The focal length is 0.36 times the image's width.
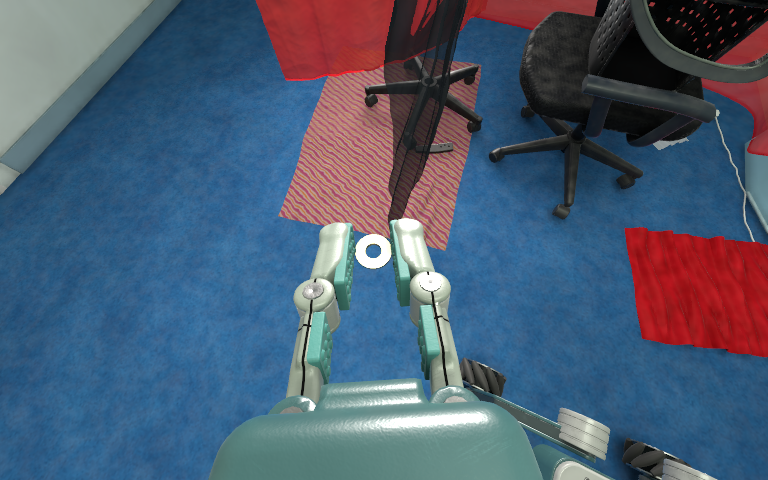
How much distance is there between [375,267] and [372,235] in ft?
0.050

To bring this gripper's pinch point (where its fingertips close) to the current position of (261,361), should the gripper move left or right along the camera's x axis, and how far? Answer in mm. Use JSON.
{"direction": "left", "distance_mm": 415}

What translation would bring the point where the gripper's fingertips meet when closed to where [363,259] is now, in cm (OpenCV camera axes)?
(-0.4, 0.3, 1.0)

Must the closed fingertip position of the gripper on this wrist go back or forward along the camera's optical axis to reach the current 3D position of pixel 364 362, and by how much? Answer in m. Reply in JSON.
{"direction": "forward", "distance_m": 0.900}

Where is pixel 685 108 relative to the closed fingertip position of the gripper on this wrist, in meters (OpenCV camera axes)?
(0.734, -0.323, 0.606)

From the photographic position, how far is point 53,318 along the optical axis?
109.9cm

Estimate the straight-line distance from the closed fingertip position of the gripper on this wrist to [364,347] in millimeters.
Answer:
991

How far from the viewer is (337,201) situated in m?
1.265

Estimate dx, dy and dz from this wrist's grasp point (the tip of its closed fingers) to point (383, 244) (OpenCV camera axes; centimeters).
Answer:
(0.4, -0.3, 1.3)

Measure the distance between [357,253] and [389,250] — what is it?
0.014m

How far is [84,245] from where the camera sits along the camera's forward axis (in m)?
1.211

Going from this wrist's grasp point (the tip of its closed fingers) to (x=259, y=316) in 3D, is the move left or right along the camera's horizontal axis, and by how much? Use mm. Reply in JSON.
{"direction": "left", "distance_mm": 446}

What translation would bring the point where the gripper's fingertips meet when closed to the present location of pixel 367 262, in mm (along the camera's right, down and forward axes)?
(-3, 5, 10)

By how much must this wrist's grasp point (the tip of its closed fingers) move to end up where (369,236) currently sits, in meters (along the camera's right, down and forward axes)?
(-0.002, -0.007, 0.014)

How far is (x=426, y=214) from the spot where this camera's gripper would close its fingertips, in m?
1.126

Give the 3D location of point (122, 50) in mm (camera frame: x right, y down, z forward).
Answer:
(-1398, -1013, 1603)

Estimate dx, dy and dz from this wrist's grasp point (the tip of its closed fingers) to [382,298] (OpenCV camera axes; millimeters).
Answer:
(-1, 210, 983)

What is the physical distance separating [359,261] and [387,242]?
1.5cm

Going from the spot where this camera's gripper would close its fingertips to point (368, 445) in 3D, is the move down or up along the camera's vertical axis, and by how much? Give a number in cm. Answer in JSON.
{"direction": "down", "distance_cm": 2.9}

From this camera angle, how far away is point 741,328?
40.49 inches
